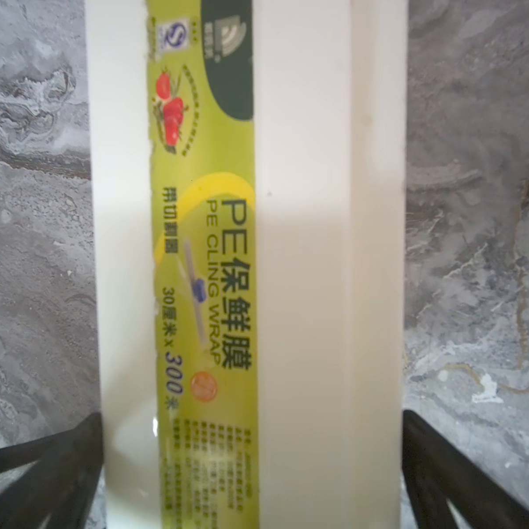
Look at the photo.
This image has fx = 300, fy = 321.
Q1. Horizontal alignment with the yellow-green label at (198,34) requires moving which way, left or right? Format: JSON
A1. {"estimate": "left"}

Q2. How deep is the yellow-green label relative to the fingertips, in the gripper's pointing direction in cm? Format: JSON
A2. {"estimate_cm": 2.5}

